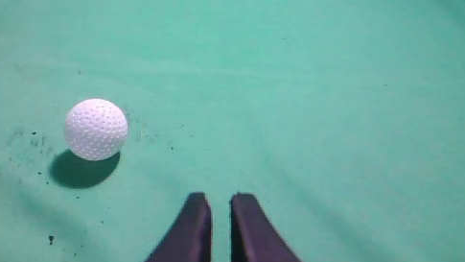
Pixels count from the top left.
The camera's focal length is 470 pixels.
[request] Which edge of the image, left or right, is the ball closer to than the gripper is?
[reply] left
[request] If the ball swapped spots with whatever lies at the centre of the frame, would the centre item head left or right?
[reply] left
